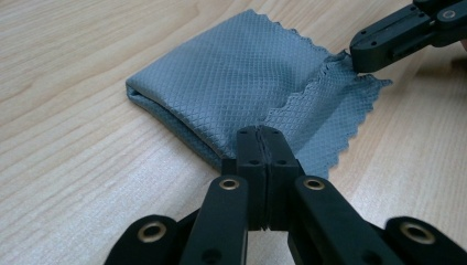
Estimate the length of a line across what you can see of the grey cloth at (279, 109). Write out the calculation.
Actual size ≈ 11.4 cm
Edges: (183, 44), (340, 150)
Apparent size = sqrt((340 - 183)^2 + (150 - 44)^2) = 189 px
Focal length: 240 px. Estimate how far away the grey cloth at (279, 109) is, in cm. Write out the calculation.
Depth = focal length * actual size / apparent size = 240 * 11.4 / 189 = 14.5 cm
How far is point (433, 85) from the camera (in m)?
0.184
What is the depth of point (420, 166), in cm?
14.1
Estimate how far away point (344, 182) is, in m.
0.128
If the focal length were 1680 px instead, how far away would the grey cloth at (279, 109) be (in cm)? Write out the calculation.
Depth = focal length * actual size / apparent size = 1680 * 11.4 / 189 = 101.3 cm
